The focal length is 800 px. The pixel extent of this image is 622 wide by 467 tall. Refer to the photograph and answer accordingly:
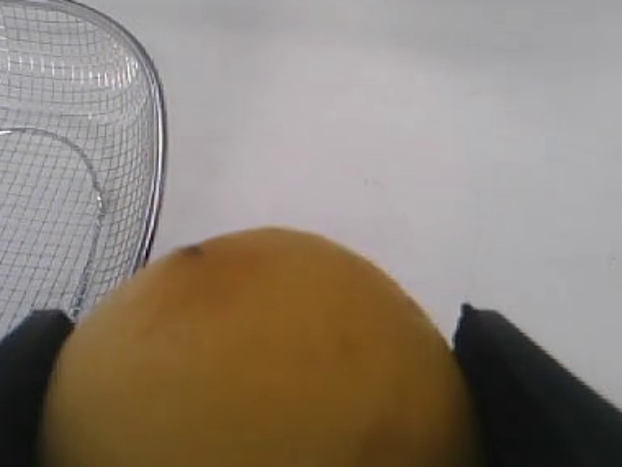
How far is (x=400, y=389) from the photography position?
9.6 cm

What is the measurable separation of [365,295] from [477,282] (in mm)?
284

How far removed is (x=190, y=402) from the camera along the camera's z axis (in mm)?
89

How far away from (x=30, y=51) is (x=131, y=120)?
0.069 m

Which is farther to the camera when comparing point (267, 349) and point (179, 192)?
point (179, 192)

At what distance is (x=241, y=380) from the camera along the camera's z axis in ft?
0.297

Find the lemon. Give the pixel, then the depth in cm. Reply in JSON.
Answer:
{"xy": [261, 410], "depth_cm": 8.9}

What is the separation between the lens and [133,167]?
38.8 centimetres

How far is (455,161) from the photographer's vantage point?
1.371ft

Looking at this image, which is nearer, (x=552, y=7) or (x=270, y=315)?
(x=270, y=315)

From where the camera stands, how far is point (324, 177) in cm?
41.4

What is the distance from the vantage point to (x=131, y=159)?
39.1 centimetres

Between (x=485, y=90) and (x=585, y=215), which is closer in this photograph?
(x=585, y=215)

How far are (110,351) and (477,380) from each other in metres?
0.047

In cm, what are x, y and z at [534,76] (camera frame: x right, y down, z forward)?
(12.3, -8.7, 44.8)

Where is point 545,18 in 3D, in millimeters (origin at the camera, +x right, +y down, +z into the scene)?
(136, -125, 472)

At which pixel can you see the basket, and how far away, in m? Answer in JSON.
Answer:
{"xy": [151, 146], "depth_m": 0.353}

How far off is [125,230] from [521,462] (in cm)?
30.1

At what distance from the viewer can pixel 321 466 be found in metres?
0.088
